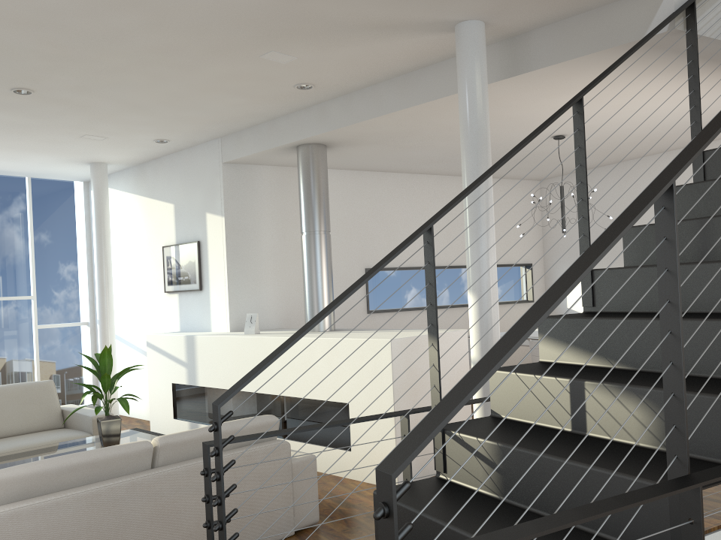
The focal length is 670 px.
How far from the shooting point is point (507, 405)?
2.24 m

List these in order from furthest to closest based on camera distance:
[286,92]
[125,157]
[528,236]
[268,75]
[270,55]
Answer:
[528,236] → [125,157] → [286,92] → [268,75] → [270,55]

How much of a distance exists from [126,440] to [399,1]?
9.61 feet

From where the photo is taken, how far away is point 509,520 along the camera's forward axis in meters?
1.74

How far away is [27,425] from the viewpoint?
15.5 feet

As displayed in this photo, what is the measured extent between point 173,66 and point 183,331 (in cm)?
272

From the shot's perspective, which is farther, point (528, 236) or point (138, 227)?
point (528, 236)

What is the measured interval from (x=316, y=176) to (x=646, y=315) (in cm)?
301

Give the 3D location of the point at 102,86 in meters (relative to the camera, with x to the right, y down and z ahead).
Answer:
(-1.52, -1.08, 3.98)

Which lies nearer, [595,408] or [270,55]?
[595,408]

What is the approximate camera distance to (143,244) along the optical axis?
6252 millimetres

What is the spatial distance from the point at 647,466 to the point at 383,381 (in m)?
2.25

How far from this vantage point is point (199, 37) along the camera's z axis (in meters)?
3.31

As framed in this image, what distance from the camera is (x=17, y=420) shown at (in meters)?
4.69

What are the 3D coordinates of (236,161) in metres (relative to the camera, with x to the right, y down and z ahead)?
(-0.98, -0.86, 5.31)

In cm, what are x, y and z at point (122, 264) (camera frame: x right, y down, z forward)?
(-233, -5, 654)

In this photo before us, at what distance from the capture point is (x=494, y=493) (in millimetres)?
1940

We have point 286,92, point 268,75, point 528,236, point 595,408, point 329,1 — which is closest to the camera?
point 595,408

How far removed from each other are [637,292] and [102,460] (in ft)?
6.79

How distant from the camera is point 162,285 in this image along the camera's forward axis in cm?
603

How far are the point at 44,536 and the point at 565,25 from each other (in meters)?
3.15

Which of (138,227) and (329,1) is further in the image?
(138,227)

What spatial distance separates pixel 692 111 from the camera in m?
2.95
